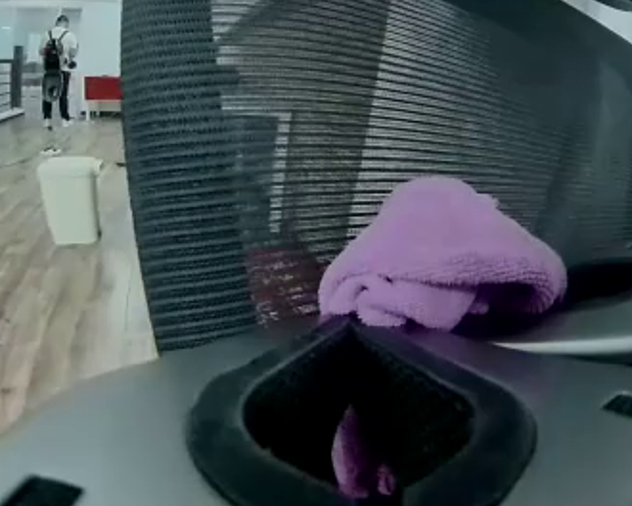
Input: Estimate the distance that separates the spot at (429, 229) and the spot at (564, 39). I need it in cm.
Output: 26.6
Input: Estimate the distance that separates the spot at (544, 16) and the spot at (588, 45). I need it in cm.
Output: 8.2
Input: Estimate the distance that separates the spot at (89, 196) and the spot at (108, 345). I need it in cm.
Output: 85.3
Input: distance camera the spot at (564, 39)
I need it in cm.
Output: 15.9
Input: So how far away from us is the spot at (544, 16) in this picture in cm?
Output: 14.8
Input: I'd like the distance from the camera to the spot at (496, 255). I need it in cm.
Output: 9.5
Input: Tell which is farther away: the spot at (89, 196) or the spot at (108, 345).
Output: spot at (89, 196)
